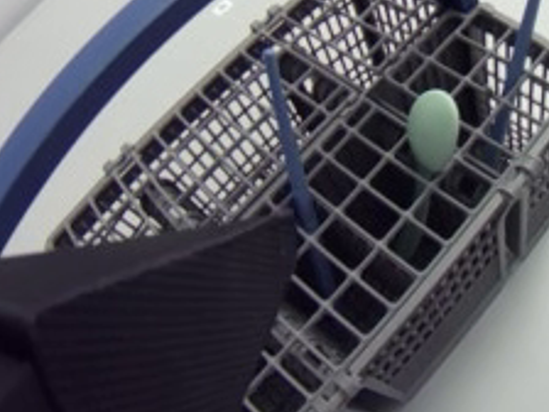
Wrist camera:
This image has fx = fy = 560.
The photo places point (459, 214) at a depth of 193 millimetres.
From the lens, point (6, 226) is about 142 millimetres away.
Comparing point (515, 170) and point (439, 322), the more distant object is point (439, 322).
